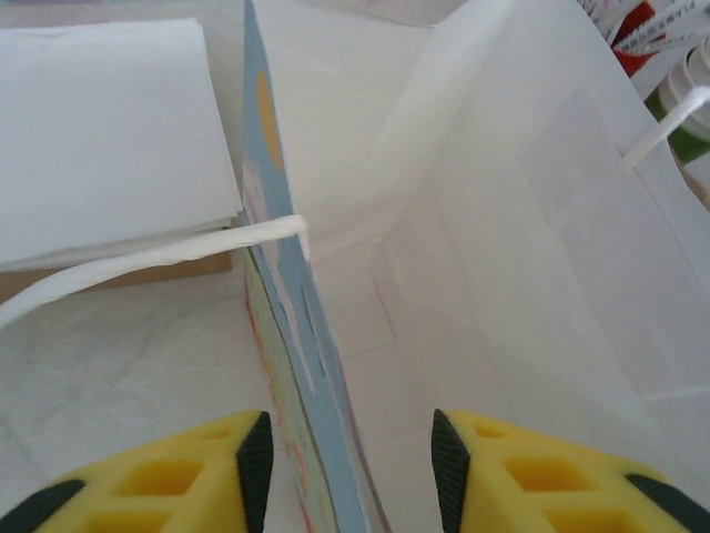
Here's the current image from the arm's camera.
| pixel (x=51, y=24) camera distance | 44.2 cm |
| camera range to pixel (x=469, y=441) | 7.4 cm |
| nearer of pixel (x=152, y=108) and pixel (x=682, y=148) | pixel (x=152, y=108) |
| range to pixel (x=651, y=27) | 40.4 cm |
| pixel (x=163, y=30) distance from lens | 36.9 cm |
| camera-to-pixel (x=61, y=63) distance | 34.2 cm |
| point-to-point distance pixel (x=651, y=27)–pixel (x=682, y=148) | 11.7 cm |
